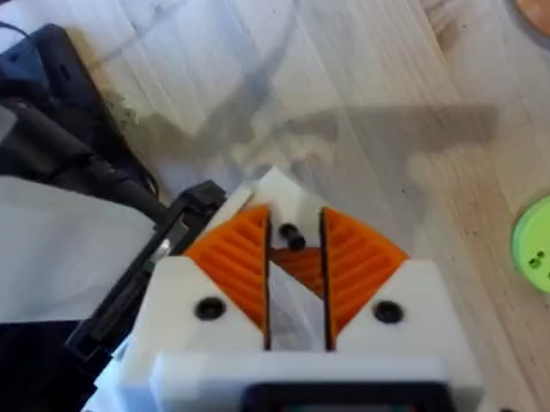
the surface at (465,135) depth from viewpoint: 13.8 in.
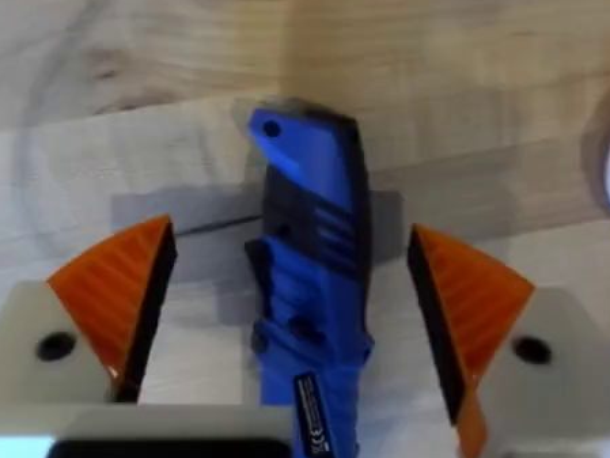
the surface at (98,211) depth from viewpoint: 8.8 in.
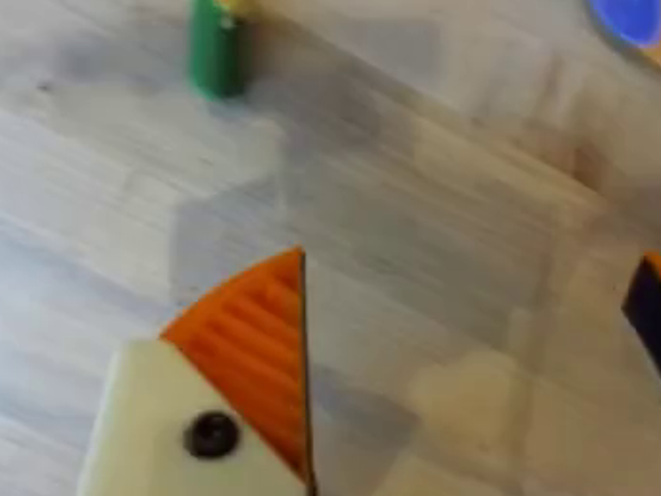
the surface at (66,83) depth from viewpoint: 12.6 in.
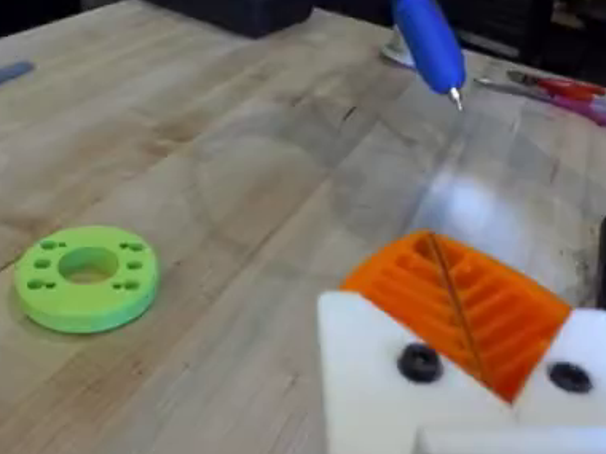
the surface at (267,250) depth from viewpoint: 17.6 in.
